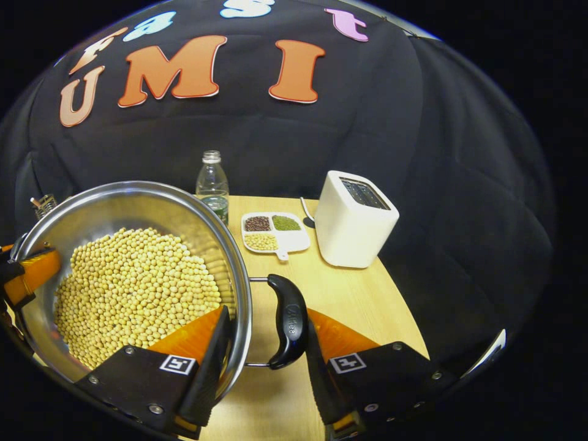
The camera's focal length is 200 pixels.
Is the white toaster at (357, 220) or is the spot at (364, 148) the farther one from the camera? Answer: Of the white toaster at (357, 220) and the spot at (364, 148), the camera is farther from the spot at (364, 148).
is the spot at (277, 198) more distant from the lens than the spot at (305, 256) Answer: yes
Depth-wise, how much farther is the spot at (363, 149) than the spot at (215, 111), in centimeters? Answer: Relative to the spot at (215, 111), the spot at (363, 149) is further back by 17.3 centimeters.
I want to know how far the spot at (251, 248) is from the camera. I need it in centimeters. Answer: The range from the camera to the spot at (251, 248) is 39.2 centimeters.
